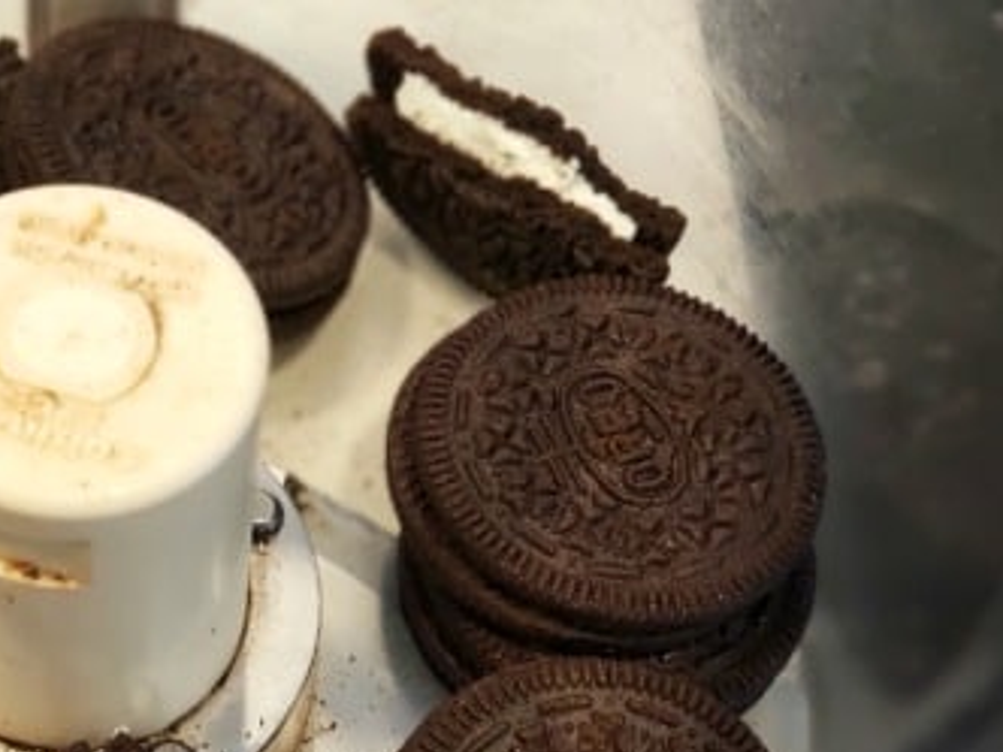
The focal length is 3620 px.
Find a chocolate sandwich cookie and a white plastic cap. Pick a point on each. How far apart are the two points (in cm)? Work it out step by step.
Chocolate sandwich cookie: at (614, 457), depth ≈ 39.9 cm
White plastic cap: at (70, 460), depth ≈ 35.3 cm
Gap across the image ≈ 5.9 cm
Depth gap = 39.9 - 35.3 = 4.6 cm
Distance = sqrt(gap across the image^2 + depth gap^2) = sqrt(5.9^2 + 4.6^2) = 7.5 cm
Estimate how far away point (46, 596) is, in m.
0.36
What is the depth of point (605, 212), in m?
0.43
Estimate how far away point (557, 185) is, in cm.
43.1
